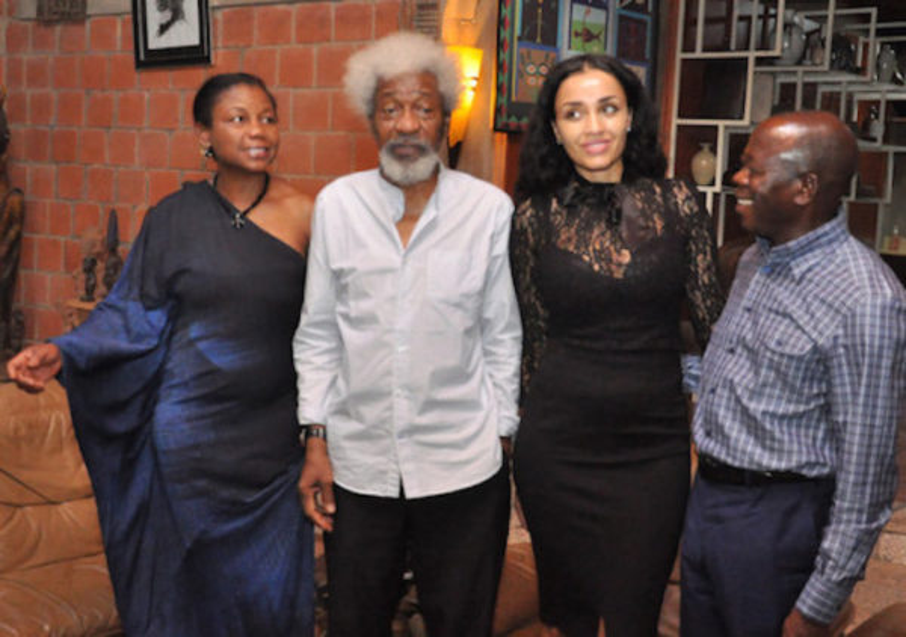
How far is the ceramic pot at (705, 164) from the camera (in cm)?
512.1
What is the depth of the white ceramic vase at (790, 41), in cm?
552.3
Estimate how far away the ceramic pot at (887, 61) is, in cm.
716.0
